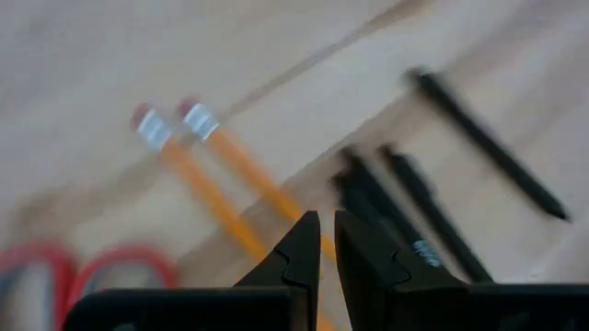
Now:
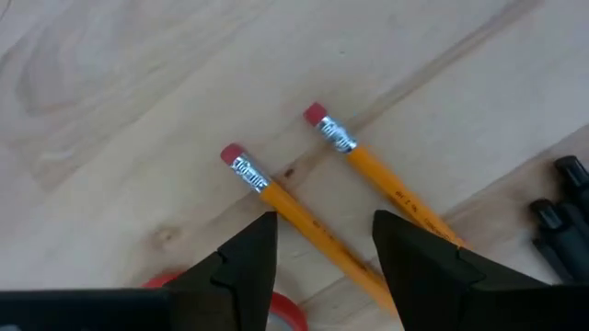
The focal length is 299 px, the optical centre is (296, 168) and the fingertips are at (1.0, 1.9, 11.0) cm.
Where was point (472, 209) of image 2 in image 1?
[297, 182]
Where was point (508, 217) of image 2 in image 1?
[321, 187]
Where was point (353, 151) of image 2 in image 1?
[215, 131]
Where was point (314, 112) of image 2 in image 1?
[186, 103]
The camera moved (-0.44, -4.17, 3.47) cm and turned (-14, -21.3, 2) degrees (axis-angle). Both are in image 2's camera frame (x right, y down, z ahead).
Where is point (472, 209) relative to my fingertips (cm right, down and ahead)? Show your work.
Same point in image 1: (297, 182)
Lens distortion: small
Corrected for the turn = (297, 182) rotated by (14, 21.3, -2) degrees = (415, 103)
Shift in y = 103 - 209 = -106 px
Pixels from centre = 103 - 168 = -65 px
Depth = (focal length * move down - pixels from centre * move ahead) / shift = (299 * (-4.17) - (-65) * 3.47) / (-106) = (-1246.83 - (-225.55)) / (-106) = -1021.28 / (-106) = 9.6 cm
Right of the camera = (x - centre x) * depth / focal length = (472 - 296) * 9.6 / 299 = 5.7 cm
Down from the camera = (y - centre y) * depth / focal length = (209 - 168) * 9.6 / 299 = 1.3 cm
Offset = (right, down, depth) - fingertips = (5.7, 1.3, 9.6) - (1.0, 1.9, 11.0) = (4.7, -0.6, -1.4) cm
Would closing now pinch that exact spot? maybe
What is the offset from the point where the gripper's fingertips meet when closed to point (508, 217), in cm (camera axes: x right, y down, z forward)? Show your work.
Same point in image 1: (321, 187)
Lens distortion: small
Corrected for the turn = (321, 187) rotated by (14, 21.3, -2) degrees = (444, 107)
Shift in y = 107 - 217 = -110 px
Pixels from centre = 107 - 168 = -61 px
Depth = (focal length * move down - pixels from centre * move ahead) / shift = (299 * (-4.17) - (-61) * 3.47) / (-110) = (-1246.83 - (-211.67)) / (-110) = -1035.16 / (-110) = 9.4 cm
Right of the camera = (x - centre x) * depth / focal length = (508 - 296) * 9.4 / 299 = 6.7 cm
Down from the camera = (y - centre y) * depth / focal length = (217 - 168) * 9.4 / 299 = 1.5 cm
Offset = (right, down, depth) - fingertips = (6.7, 1.5, 9.4) - (1.0, 1.9, 11.0) = (5.7, -0.4, -1.6) cm
Would closing now pinch that exact spot? no
